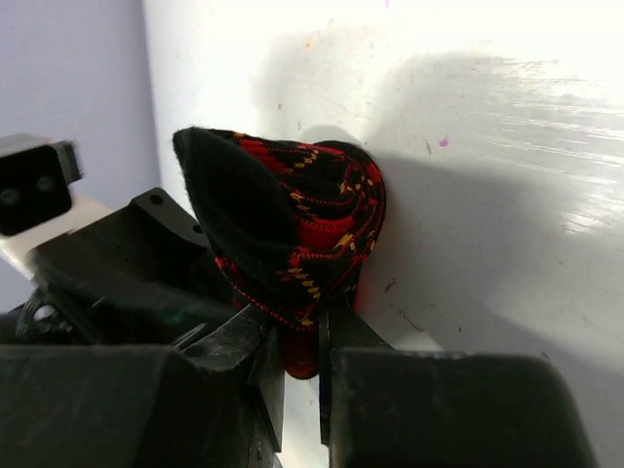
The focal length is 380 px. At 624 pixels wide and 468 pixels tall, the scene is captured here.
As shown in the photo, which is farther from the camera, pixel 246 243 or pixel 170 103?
pixel 170 103

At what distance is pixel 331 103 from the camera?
0.169m

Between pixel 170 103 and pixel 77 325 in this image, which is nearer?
pixel 77 325

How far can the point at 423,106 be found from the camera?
0.403 ft

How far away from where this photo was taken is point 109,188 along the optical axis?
680 mm

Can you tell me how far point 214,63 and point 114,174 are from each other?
1.513 feet

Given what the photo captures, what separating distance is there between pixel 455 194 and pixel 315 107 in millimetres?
91

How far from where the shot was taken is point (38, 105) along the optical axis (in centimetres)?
58.8

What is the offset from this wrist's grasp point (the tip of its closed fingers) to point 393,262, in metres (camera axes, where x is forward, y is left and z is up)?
(-0.001, -0.034, 0.007)

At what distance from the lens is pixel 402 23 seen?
0.413 feet

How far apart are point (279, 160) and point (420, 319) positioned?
0.252 feet

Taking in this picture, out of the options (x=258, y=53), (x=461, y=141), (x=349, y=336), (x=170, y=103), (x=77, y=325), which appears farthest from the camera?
(x=170, y=103)

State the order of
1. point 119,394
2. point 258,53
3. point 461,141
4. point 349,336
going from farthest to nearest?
point 258,53 → point 461,141 → point 349,336 → point 119,394

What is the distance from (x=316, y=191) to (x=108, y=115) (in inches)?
25.94

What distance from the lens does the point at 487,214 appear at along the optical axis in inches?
4.28

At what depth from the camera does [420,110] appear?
12.5cm

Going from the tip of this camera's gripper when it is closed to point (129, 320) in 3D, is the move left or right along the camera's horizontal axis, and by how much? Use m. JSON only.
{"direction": "left", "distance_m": 0.082}

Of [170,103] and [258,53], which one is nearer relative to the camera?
[258,53]

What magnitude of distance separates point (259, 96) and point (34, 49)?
53.7 centimetres

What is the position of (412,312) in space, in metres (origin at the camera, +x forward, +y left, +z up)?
(0.143, -0.035, -0.030)

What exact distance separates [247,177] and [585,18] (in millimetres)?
81

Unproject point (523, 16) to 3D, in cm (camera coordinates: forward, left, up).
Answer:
(9.1, -4.9, 5.2)

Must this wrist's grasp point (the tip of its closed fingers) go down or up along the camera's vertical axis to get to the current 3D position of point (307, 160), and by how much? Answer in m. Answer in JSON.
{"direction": "up", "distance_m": 0.041}

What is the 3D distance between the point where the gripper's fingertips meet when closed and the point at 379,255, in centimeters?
3.1

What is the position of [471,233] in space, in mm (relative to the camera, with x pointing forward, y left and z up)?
(114, -45, 0)

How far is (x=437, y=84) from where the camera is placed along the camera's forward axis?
11.7cm

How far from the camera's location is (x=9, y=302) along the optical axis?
0.655 m
